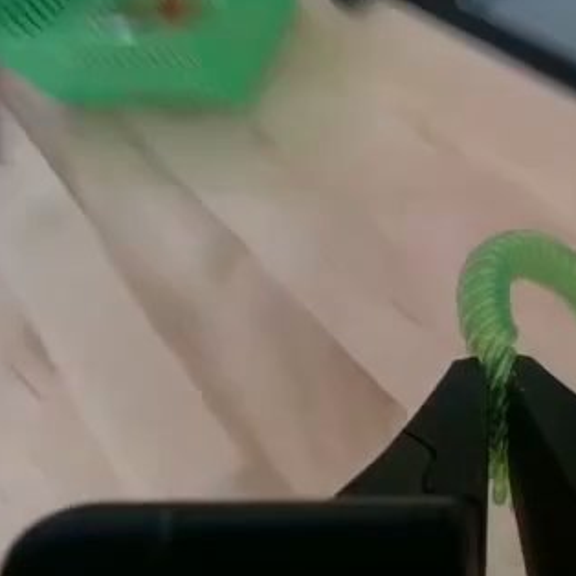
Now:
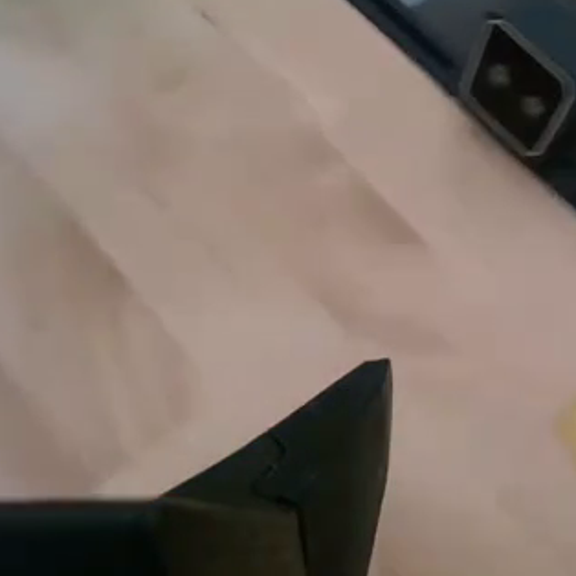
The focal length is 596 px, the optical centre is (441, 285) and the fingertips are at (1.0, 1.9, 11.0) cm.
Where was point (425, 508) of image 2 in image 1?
out of view
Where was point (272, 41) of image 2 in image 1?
[489, 142]
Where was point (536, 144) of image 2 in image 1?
out of view
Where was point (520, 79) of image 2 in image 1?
out of view
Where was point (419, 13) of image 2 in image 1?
out of view
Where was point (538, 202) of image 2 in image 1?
out of view
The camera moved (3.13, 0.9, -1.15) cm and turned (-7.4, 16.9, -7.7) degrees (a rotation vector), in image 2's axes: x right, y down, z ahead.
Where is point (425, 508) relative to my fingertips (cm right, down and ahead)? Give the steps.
Same point in image 1: out of view, so can't triangulate
Depth by eye ≈ 19.2 cm
Right of the camera = (x − centre x) × depth ÷ focal length = (425 − 441) × 19.2 ÷ 596 = -0.5 cm
Down from the camera = (y − centre y) × depth ÷ focal length = (508 − 285) × 19.2 ÷ 596 = 7.2 cm
From the fingertips = (right, down, depth) − fingertips = (-0.5, 7.2, 19.2) − (1.0, 1.9, 11.0) = (-1.5, 5.3, 8.2) cm
Would closing now pinch that exact spot? no
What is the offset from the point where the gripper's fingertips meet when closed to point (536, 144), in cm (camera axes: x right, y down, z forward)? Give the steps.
Same point in image 1: out of view, so can't triangulate
Depth by eye ≈ 23.2 cm
Right of the camera = (x − centre x) × depth ÷ focal length = (536 − 441) × 23.2 ÷ 596 = 3.7 cm
Down from the camera = (y − centre y) × depth ÷ focal length = (144 − 285) × 23.2 ÷ 596 = -5.5 cm
From the fingertips = (right, down, depth) − fingertips = (3.7, -5.5, 23.2) − (1.0, 1.9, 11.0) = (2.7, -7.4, 12.2) cm
Would closing now pinch that exact spot? no
